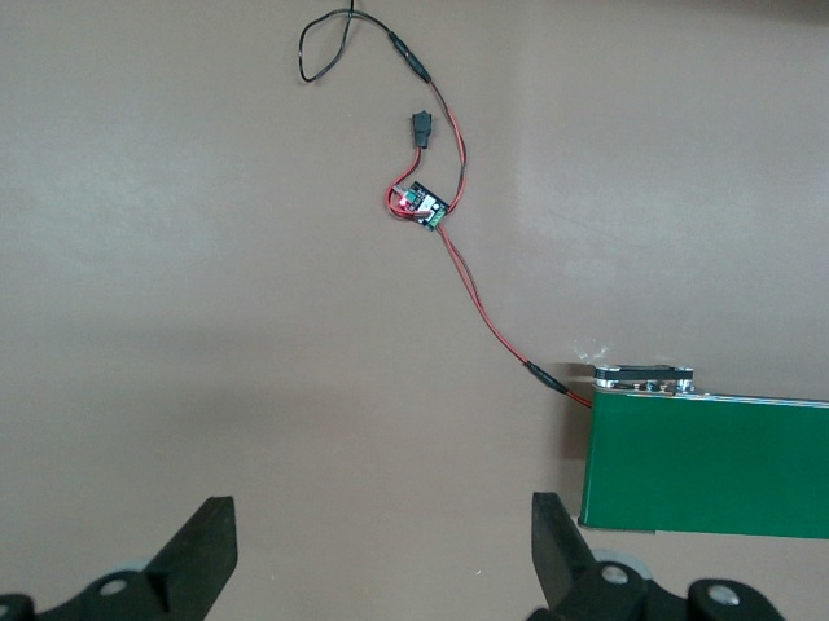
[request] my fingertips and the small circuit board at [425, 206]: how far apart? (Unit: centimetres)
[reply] It measures 44.2 centimetres.
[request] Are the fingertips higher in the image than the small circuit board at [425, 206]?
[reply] No.
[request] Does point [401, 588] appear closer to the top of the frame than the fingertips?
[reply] No.
